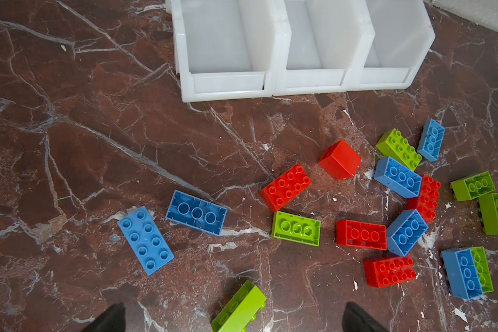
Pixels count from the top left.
Which sideways direction is away from the small red lego at <340, 160> for the gripper, left or right? -> left
So if the small red lego at <340, 160> were to go to where the lime green brick at <394, 146> is, what's that move in the camera's left/right, up/down and forward/back? Answer in metres. -> right by 0.106 m, up by 0.026 m, forward by 0.042 m
